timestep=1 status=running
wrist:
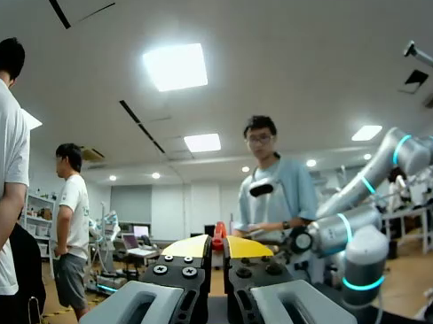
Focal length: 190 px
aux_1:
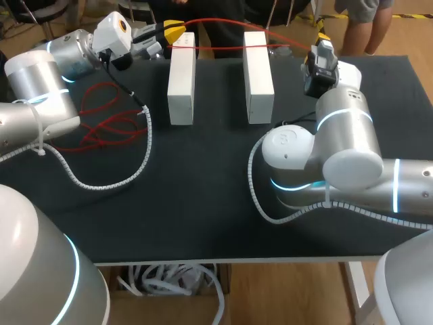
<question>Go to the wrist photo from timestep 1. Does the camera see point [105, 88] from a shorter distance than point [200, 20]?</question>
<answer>No.</answer>
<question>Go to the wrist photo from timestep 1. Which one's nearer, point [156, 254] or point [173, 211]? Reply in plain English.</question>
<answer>That would be point [156, 254].</answer>
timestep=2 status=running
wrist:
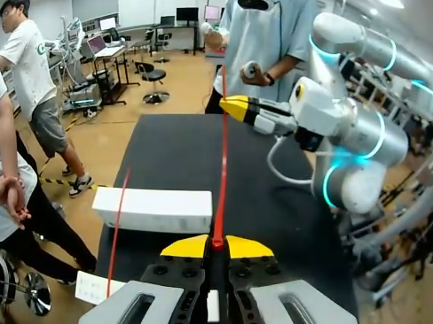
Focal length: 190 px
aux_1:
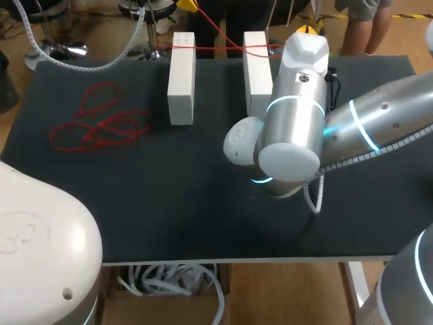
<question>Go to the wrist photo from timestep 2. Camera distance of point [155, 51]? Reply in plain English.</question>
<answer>I'd estimate 3.97m.</answer>
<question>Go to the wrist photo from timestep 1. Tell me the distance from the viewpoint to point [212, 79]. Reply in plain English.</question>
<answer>Maybe 1.98m.</answer>
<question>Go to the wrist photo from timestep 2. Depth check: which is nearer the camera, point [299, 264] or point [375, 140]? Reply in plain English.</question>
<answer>The closer one is point [375, 140].</answer>
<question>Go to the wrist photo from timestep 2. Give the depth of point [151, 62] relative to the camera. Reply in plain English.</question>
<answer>Close to 3.43m.</answer>
